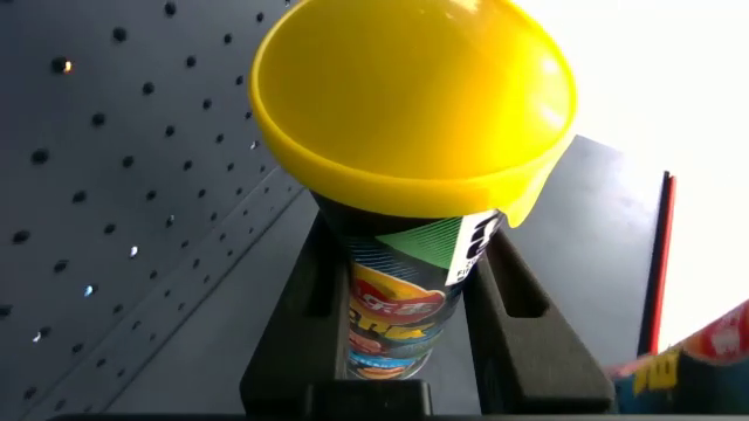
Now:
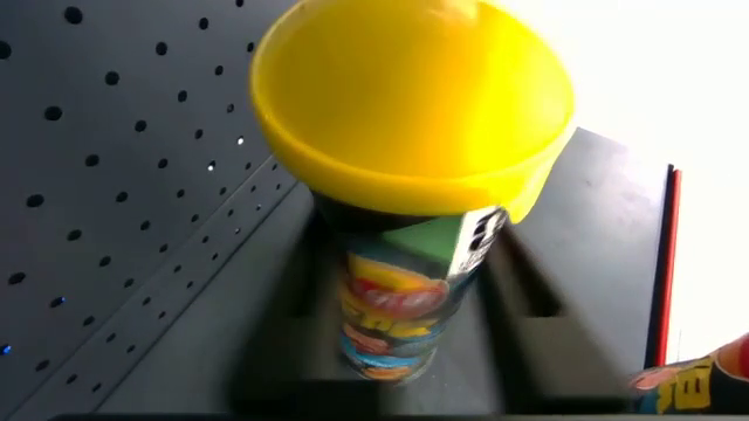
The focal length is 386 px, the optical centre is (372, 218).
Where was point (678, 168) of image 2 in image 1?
[673, 175]
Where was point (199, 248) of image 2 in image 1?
[216, 244]
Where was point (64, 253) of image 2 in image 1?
[100, 245]
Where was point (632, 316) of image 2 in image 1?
[624, 314]
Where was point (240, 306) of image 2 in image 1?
[253, 300]
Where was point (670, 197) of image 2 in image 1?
[665, 201]
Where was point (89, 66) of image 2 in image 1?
[128, 78]
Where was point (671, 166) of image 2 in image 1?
[667, 173]
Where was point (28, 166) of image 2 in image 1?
[74, 166]
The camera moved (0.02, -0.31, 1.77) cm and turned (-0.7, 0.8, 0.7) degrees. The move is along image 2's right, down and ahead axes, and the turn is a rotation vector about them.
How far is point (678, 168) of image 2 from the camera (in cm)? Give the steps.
Match in image 1: (673, 175)
Lens distortion: small
Without the rotation = (673, 175) rotated by (0.7, -0.8, -0.7) degrees = (664, 167)
Disparity in x = 664 - 678 = -14 px
Pixels from centre = 664 - 372 = 292 px
Depth = (focal length * move right - pixels from centre * move ahead) / disparity = (386 * 0.02 - 292 * 1.77) / (-14) = (7.72 - 516.84) / (-14) = -509.12 / (-14) = 36.4 cm
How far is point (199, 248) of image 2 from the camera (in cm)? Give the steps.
Match in image 1: (216, 244)
Lens distortion: small
Without the rotation = (216, 244) rotated by (0.7, -0.8, -0.7) degrees = (210, 241)
Disparity in x = 210 - 199 = 11 px
Pixels from centre = 210 - 372 = -162 px
Depth = (focal length * move right - pixels from centre * move ahead) / disparity = (386 * 0.02 - (-162) * 1.77) / 11 = (7.72 - (-286.74)) / 11 = 294.46 / 11 = 26.8 cm
